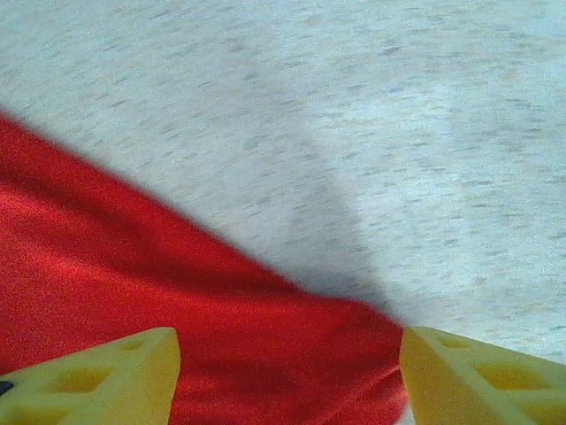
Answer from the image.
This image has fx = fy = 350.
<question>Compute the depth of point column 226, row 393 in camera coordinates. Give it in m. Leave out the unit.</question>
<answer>0.19</answer>
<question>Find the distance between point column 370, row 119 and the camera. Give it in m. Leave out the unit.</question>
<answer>0.18</answer>
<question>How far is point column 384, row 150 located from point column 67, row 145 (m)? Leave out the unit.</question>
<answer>0.18</answer>
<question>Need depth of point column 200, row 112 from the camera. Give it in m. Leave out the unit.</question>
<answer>0.19</answer>
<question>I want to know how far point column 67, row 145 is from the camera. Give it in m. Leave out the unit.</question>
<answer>0.20</answer>
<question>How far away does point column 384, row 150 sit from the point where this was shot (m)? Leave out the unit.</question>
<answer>0.18</answer>
